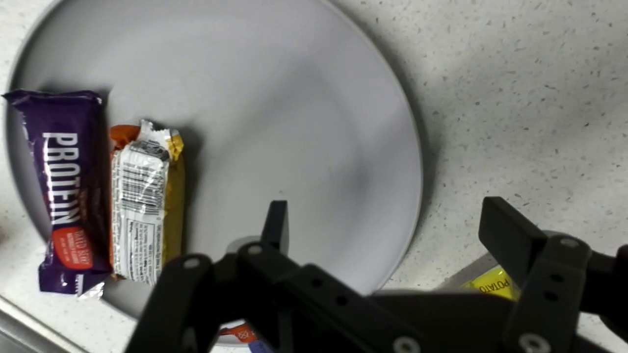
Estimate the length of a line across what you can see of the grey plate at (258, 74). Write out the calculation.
Physical size ≈ 24.6 cm
Edge pixels: (13, 72), (421, 165)
Apparent size = sqrt((421 - 13)^2 + (165 - 72)^2) = 418 px
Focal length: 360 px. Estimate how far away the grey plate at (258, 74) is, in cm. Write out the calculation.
Distance from the camera = focal length * physical size / apparent size = 360 * 24.6 / 418 = 21.2 cm
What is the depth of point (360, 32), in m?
0.190
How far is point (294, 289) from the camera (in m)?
0.089
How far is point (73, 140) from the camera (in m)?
0.218
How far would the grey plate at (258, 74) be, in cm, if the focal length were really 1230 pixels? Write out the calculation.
Distance from the camera = focal length * physical size / apparent size = 1230 * 24.6 / 418 = 72.4 cm
